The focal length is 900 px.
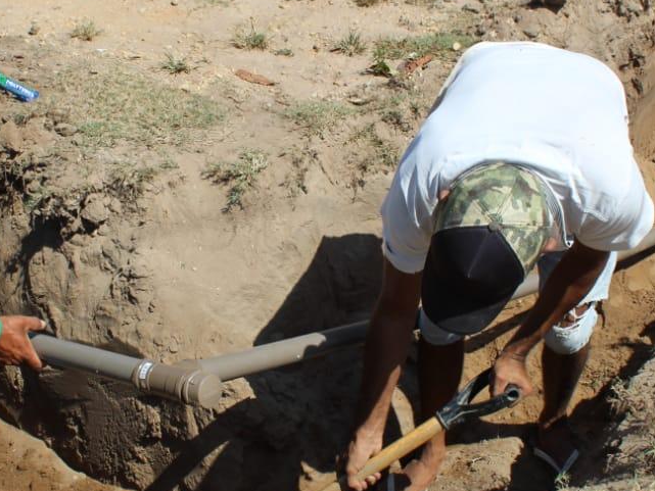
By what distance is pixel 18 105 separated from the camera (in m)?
4.11

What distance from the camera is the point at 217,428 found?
356 centimetres

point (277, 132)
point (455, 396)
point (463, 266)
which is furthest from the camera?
point (277, 132)

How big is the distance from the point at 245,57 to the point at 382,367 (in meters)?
2.50

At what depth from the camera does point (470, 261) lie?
2169 mm

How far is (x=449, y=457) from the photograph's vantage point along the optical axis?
3827mm

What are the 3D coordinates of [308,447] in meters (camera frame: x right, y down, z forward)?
(-0.08, 0.82, 3.62)

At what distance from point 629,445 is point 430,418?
2.17ft

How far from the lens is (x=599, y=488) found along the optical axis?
2839 mm

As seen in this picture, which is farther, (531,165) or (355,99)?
(355,99)

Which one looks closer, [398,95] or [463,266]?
[463,266]

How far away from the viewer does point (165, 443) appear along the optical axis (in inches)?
144

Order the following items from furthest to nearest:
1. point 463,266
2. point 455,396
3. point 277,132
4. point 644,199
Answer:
point 277,132
point 455,396
point 644,199
point 463,266

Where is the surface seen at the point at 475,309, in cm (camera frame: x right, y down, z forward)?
(36, 16, 225)

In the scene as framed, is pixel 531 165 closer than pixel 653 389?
Yes

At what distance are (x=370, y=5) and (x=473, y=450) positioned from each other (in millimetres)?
2958

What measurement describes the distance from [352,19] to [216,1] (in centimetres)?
88

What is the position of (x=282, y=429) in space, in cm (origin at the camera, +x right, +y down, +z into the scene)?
(-18, 74, 359)

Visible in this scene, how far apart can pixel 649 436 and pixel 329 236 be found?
1.53 metres

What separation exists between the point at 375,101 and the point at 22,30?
2.14 meters

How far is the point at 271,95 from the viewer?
4548mm

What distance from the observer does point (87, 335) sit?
3616 millimetres

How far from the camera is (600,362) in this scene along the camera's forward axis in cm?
433
